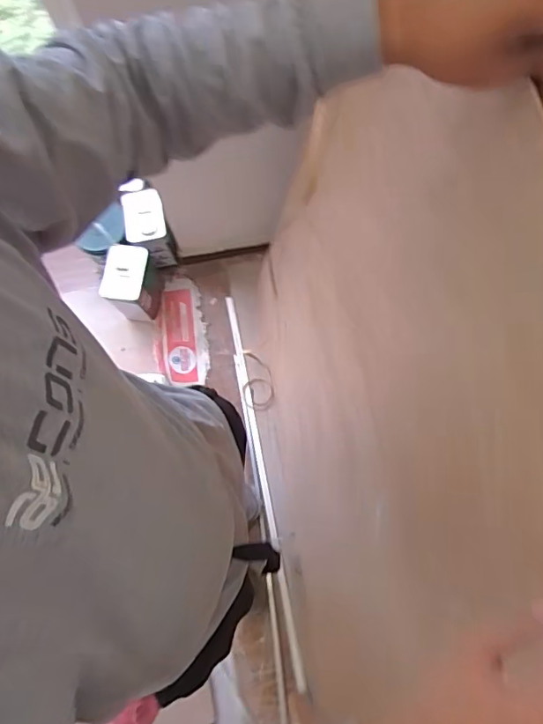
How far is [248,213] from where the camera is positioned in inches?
51.10

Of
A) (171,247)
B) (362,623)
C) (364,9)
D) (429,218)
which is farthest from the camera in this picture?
(171,247)

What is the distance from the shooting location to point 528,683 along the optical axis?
1.051 feet

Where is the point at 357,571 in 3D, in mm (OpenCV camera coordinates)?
(228, 555, 1325)

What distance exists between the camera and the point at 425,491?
131.1 centimetres

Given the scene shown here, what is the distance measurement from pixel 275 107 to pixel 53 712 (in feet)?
1.457

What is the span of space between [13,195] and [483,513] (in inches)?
48.73

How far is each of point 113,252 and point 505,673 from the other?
1.286 m

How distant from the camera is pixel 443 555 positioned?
1255 millimetres

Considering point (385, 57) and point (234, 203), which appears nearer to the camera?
point (385, 57)

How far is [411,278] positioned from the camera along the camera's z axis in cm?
67.2

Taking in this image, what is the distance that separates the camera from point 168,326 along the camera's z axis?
1.526m

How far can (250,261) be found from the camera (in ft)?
5.215

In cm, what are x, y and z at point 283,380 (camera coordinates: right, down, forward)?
(3.5, 5.3, 146.6)

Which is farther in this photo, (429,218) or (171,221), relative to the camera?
(171,221)

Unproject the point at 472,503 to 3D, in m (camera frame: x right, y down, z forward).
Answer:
(0.499, 0.352, 1.245)

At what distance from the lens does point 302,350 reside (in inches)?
56.02

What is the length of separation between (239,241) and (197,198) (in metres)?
0.201

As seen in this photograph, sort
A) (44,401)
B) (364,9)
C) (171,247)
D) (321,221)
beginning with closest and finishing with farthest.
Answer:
1. (44,401)
2. (364,9)
3. (321,221)
4. (171,247)

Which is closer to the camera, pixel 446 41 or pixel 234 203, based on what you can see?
pixel 446 41

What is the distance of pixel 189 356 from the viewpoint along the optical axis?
4.937ft

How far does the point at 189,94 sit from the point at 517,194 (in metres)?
0.309

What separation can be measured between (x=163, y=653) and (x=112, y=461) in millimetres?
176
